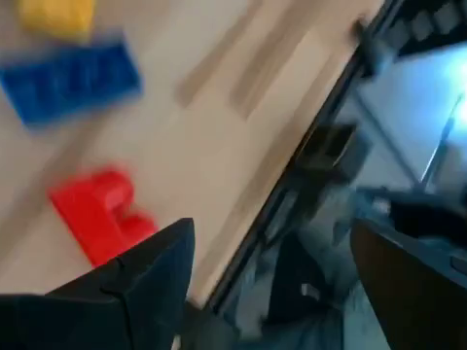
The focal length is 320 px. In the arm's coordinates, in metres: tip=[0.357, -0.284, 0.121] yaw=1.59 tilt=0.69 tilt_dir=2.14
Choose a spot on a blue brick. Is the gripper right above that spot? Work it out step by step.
Blue brick: at (84, 78)
Spot straight below the gripper: (157, 205)
Gap right in the picture ≈ -0.048 m
Gap up in the picture ≈ 0.073 m
Picture right, in the arm's axes = (cos(yaw), sin(yaw)) = (cos(1.59), sin(1.59)) = (-0.019, 1.000)
Picture up, in the arm's axes = (-sin(yaw), cos(yaw)) = (-1.000, -0.019)
Move = gap right × picture right + gap up × picture up = -0.048 × (-0.019, 1.000) + 0.073 × (-1.000, -0.019) = (-0.072, -0.049) m
Goal = tip + move = (0.357, -0.284) + (-0.072, -0.049) = (0.285, -0.333) m
Length of the move = √((-0.072)² + (-0.049)²) = 0.087 m
Lined up (within 0.02 m)? 0.087 ≥ 0.02, so no
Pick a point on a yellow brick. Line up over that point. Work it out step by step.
Yellow brick: at (59, 17)
Spot straight below the gripper: (157, 205)
Gap right in the picture ≈ -0.059 m
Gap up in the picture ≈ 0.100 m
Picture right, in the arm's axes = (cos(yaw), sin(yaw)) = (cos(1.59), sin(1.59)) = (-0.019, 1.000)
Picture up, in the arm's axes = (-sin(yaw), cos(yaw)) = (-1.000, -0.019)
Move = gap right × picture right + gap up × picture up = -0.059 × (-0.019, 1.000) + 0.100 × (-1.000, -0.019) = (-0.099, -0.061) m
Goal = tip + move = (0.357, -0.284) + (-0.099, -0.061) = (0.258, -0.345) m
Length of the move = √((-0.099)² + (-0.061)²) = 0.116 m
Lined up before the move (within 0.02 m)? 0.116 ≥ 0.02, so no
